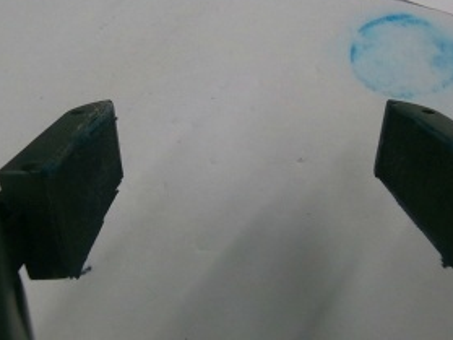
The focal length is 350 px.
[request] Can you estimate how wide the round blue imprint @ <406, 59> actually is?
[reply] 0.046 meters
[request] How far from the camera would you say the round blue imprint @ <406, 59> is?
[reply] 0.154 meters
